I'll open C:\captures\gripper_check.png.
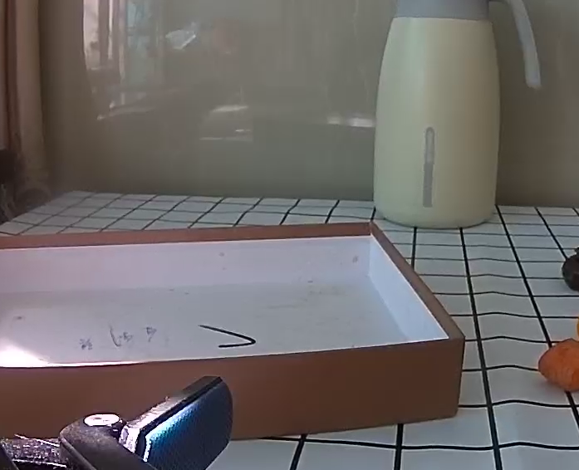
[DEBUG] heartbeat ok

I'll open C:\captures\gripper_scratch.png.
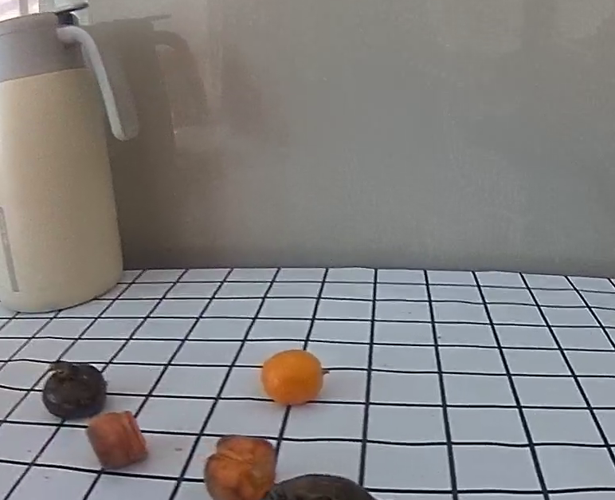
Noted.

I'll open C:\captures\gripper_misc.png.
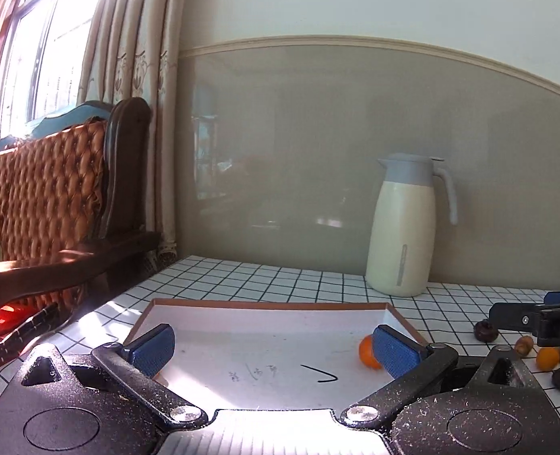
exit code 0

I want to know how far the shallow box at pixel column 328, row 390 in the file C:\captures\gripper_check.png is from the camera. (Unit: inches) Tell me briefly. Its depth is about 11.5 inches.
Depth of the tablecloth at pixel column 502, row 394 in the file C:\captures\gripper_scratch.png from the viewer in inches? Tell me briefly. 13.8 inches or so.
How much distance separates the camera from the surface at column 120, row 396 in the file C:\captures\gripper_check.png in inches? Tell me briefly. Maybe 11.1 inches.
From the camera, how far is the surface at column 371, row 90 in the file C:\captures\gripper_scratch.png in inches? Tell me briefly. That's 21.7 inches.
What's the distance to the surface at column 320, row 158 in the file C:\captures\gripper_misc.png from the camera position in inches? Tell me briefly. It's roughly 26.4 inches from the lens.
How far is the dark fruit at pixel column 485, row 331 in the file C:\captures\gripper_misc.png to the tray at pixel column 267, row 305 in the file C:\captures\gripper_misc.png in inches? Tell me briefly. Estimated: 13.2 inches.
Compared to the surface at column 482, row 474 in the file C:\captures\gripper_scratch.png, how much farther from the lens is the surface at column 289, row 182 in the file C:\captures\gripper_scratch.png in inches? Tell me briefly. My estimate is 12.1 inches.
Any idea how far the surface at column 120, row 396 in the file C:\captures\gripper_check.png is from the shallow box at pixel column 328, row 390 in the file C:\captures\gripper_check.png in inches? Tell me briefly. 4.0 inches or so.
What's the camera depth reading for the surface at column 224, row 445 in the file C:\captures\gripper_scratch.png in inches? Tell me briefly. Somewhere near 10.4 inches.
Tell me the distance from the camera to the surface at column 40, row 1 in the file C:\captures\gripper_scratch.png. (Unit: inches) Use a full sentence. The camera is 22.2 inches from the surface at column 40, row 1 in the file C:\captures\gripper_scratch.png.
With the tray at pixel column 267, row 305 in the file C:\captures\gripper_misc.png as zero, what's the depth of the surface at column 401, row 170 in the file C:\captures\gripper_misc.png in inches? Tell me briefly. Roughly 5.2 inches farther from the camera.
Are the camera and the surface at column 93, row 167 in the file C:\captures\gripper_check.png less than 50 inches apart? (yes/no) yes
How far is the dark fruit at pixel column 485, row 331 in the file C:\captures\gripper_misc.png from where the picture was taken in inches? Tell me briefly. Around 14.1 inches.
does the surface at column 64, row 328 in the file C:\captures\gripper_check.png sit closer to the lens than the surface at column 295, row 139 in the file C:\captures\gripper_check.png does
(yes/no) yes
